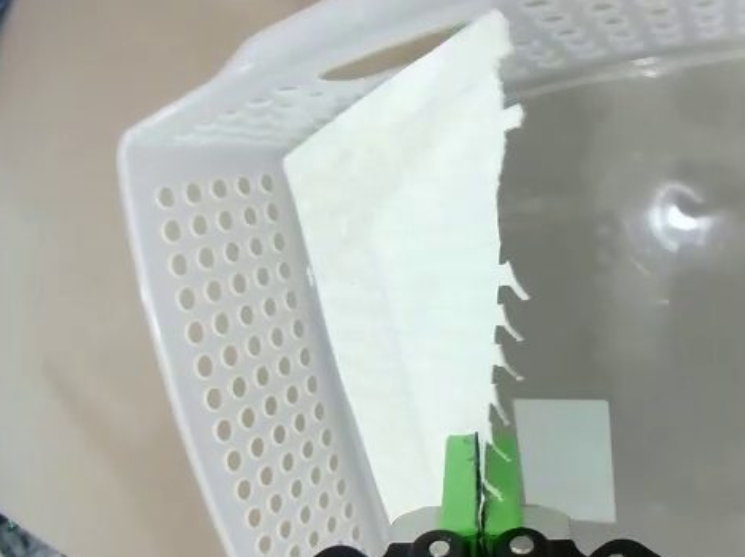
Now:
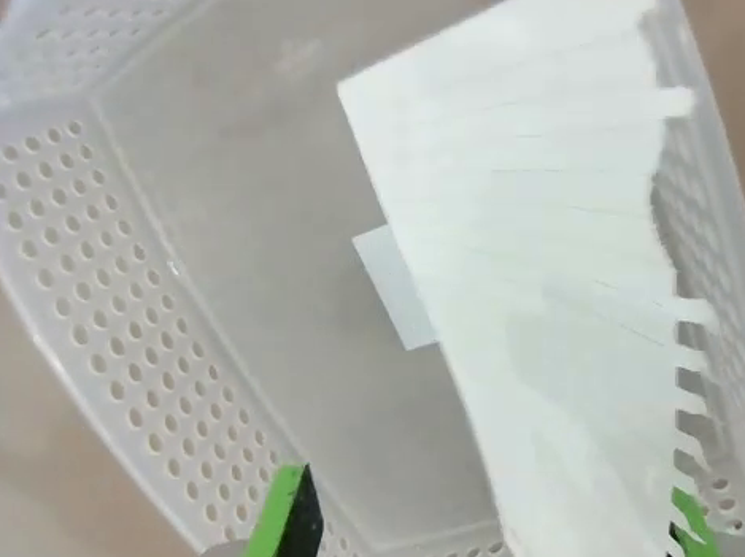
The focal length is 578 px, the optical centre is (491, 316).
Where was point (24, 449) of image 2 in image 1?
[116, 427]
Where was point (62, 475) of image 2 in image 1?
[145, 466]
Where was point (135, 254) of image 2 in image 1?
[293, 330]
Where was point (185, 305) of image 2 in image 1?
[325, 392]
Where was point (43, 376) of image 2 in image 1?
[161, 380]
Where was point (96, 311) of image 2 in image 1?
[237, 379]
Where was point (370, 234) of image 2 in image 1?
[531, 404]
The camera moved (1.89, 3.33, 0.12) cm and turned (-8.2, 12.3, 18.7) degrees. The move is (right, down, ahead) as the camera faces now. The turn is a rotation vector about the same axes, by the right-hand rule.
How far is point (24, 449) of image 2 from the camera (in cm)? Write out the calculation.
In image 1: (116, 427)
Lens distortion: too large to triangulate
Estimated depth ≈ 28.8 cm
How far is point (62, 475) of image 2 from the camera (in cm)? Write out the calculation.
In image 1: (145, 466)
Lens distortion: too large to triangulate
Estimated depth ≈ 29.2 cm
